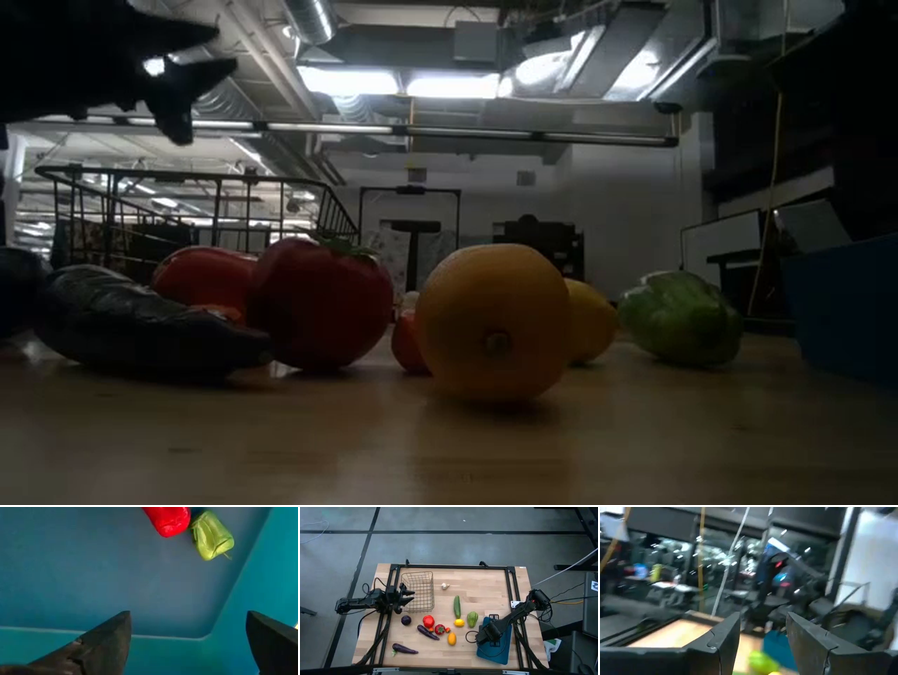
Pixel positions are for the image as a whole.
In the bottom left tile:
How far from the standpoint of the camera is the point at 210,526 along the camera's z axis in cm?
14.1

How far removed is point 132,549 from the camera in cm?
17.5

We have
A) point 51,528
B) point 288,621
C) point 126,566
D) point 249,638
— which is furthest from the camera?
point 126,566

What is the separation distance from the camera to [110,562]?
18.1 cm

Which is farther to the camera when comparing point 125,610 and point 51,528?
point 125,610

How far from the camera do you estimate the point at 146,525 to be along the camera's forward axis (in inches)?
6.41

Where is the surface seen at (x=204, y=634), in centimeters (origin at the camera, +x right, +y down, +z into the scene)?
(6.4, 4.9, 23.8)

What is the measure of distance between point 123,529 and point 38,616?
12.1cm

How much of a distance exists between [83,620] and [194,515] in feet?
0.474

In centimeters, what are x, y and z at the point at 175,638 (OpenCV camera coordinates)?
(3.1, 5.3, 23.9)

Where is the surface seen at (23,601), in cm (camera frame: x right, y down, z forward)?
(-11.2, 0.9, 20.1)

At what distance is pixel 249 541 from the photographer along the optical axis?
0.172 meters

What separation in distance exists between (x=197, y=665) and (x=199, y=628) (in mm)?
39

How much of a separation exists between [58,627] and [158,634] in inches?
4.00

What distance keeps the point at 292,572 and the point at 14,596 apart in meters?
0.226

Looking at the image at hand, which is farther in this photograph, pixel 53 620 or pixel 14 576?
pixel 53 620

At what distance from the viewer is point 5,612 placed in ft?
0.682

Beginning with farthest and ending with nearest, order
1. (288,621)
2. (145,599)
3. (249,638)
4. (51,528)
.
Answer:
(145,599) → (51,528) → (288,621) → (249,638)

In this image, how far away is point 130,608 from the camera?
212 millimetres

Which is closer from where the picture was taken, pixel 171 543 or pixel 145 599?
pixel 171 543

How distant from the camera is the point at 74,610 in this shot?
0.691 feet

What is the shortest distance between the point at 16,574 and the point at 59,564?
0.122ft

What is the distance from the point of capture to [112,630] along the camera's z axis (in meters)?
0.082
